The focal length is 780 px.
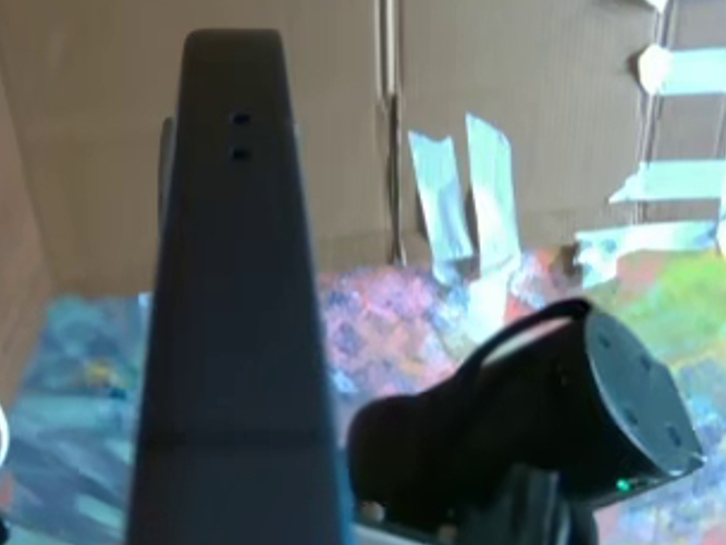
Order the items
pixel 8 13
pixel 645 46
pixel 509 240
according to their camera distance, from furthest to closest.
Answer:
1. pixel 509 240
2. pixel 645 46
3. pixel 8 13

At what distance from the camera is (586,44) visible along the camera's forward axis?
0.930 m

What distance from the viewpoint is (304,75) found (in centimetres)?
88.5

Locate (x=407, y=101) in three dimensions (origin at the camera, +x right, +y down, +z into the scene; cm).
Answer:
(4.6, -19.7, 92.1)

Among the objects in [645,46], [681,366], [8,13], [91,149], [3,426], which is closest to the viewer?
[3,426]

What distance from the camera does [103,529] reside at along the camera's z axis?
115.4 cm

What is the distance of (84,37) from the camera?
2.696 feet

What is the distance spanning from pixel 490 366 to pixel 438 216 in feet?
2.369

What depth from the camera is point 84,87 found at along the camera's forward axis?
33.29 inches

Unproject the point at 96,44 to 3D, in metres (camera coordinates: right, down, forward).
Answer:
(-0.294, -0.253, 0.826)

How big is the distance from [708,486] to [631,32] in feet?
2.437

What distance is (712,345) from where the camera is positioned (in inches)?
45.92

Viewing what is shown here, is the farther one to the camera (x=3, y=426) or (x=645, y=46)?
(x=645, y=46)

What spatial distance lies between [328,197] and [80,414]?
46.9cm

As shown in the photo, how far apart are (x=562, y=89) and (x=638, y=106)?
9.8 centimetres

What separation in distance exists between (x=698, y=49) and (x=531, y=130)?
20.2 centimetres

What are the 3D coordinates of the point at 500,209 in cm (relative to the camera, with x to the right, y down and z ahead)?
(16.4, -7.8, 100.5)

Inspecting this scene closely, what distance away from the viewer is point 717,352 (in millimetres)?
1175

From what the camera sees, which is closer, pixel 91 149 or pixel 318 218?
pixel 91 149

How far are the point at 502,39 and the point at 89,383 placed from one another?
2.239 ft

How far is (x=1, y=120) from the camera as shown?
2.638 ft

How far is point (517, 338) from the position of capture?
30.6 cm
